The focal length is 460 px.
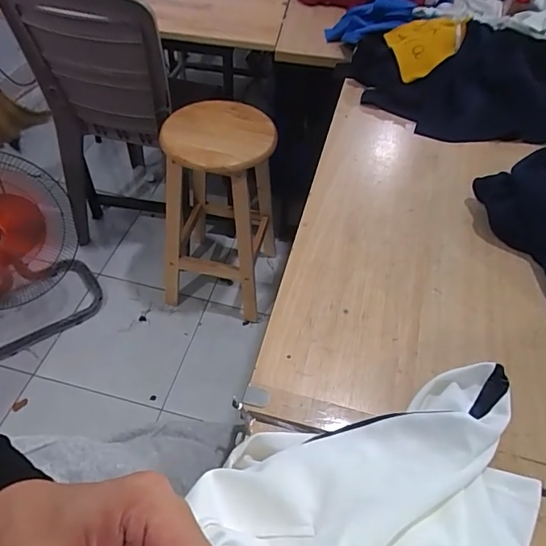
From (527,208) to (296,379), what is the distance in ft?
1.387

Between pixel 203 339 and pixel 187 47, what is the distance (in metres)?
0.890

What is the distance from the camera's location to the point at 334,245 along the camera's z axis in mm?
671

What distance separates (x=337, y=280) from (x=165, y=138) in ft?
2.489

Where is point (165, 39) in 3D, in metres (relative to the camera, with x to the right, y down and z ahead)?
(-0.298, -0.646, 1.270)

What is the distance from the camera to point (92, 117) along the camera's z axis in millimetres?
1428

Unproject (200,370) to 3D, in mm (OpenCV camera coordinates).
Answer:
(-232, 311, 1459)

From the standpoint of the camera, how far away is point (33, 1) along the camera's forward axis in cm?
113.1

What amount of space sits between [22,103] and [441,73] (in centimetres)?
236.9

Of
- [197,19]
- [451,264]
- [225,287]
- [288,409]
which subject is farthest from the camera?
[225,287]

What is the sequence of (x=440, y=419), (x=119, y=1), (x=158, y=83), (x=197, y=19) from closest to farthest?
1. (x=440, y=419)
2. (x=119, y=1)
3. (x=158, y=83)
4. (x=197, y=19)

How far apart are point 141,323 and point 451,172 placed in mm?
1142

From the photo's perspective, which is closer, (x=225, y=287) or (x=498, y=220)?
(x=498, y=220)

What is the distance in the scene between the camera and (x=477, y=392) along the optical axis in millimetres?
512

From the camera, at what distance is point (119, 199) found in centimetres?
185.9

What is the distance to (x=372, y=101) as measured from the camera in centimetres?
95.6

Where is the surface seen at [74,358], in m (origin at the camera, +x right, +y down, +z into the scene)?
(-0.640, 0.276, 1.478)

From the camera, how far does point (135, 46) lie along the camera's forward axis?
45.78 inches

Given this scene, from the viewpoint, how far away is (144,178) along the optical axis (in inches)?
84.82

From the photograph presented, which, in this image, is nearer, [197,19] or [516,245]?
[516,245]

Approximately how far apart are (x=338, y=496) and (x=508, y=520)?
0.543 feet

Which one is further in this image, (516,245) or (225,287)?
(225,287)

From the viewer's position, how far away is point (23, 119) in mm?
2401
